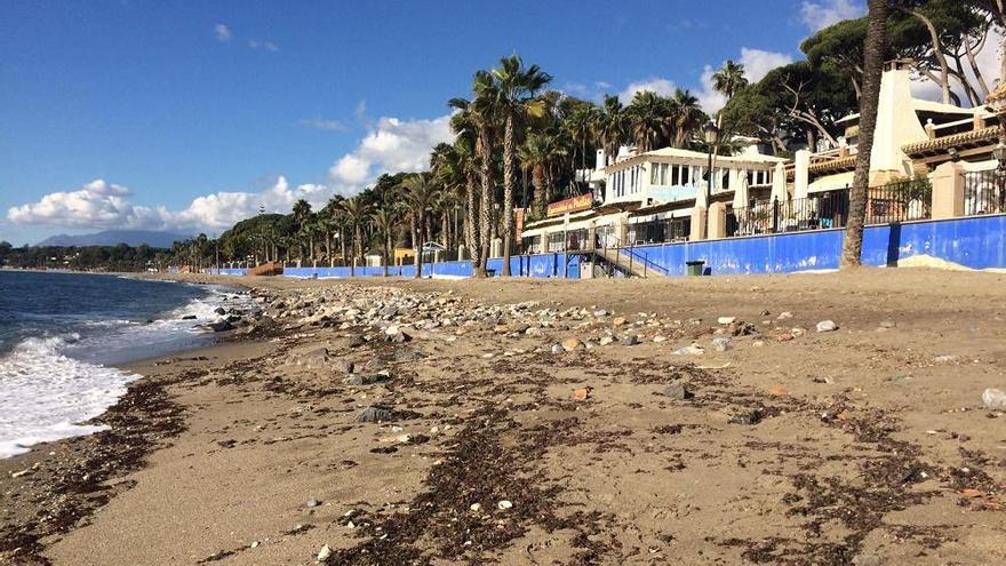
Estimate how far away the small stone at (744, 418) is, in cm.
587.3
